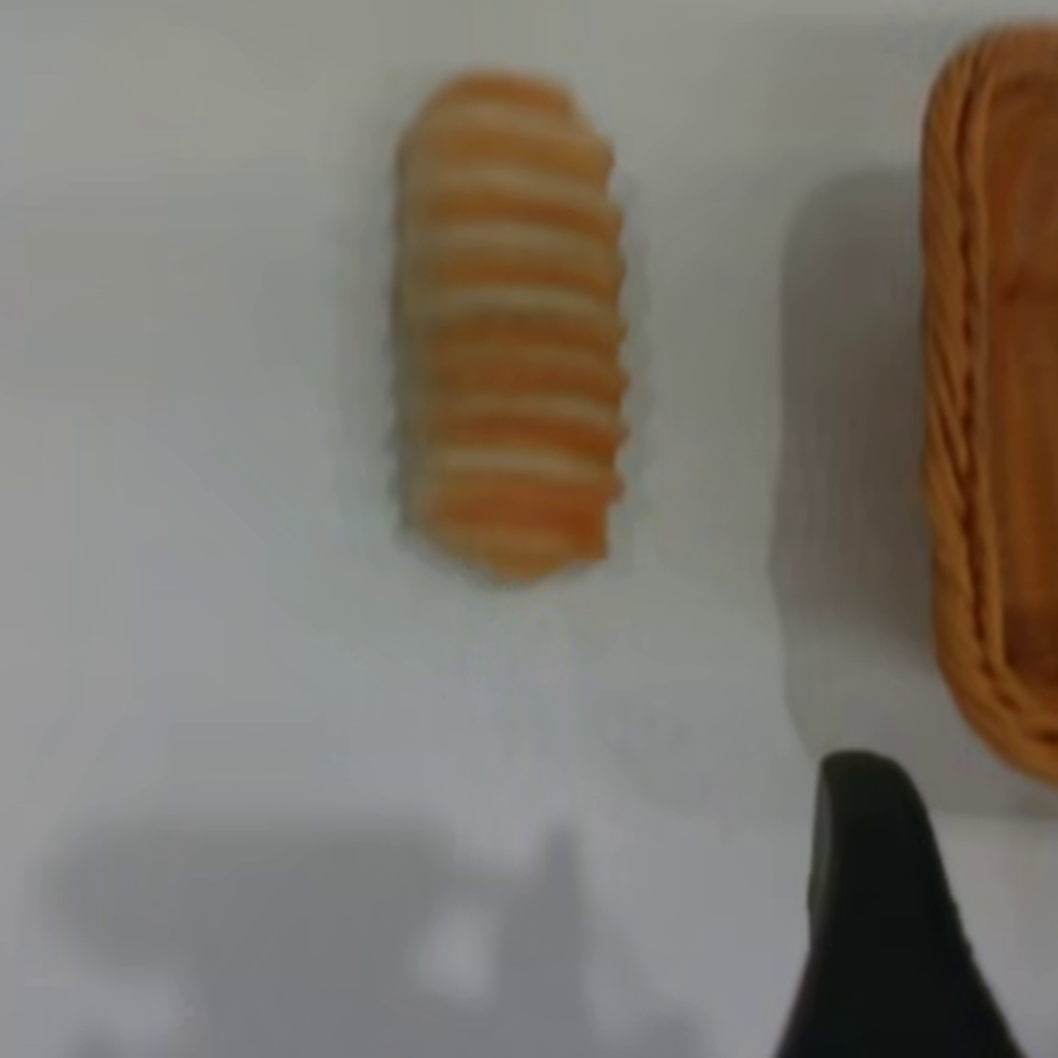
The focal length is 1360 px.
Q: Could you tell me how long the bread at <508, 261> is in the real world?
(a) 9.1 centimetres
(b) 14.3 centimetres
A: b
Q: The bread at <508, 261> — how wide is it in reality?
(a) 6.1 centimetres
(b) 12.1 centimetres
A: a
